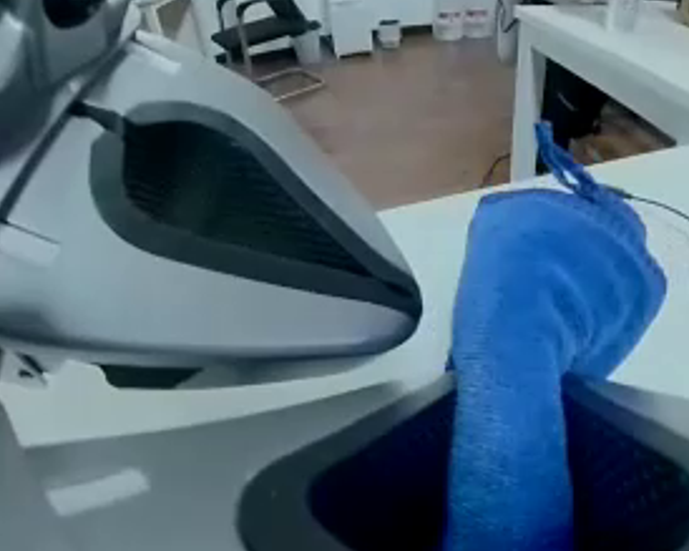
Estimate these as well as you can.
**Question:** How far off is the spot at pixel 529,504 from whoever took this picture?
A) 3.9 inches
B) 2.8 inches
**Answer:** B) 2.8 inches

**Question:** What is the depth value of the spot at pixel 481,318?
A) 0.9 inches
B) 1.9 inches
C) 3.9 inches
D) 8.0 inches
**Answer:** C) 3.9 inches

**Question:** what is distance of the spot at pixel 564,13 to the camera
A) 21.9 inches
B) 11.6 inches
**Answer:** A) 21.9 inches

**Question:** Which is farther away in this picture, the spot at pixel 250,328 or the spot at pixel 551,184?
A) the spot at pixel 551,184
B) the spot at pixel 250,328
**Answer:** A) the spot at pixel 551,184

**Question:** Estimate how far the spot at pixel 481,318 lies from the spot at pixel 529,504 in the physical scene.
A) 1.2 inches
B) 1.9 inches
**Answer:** B) 1.9 inches

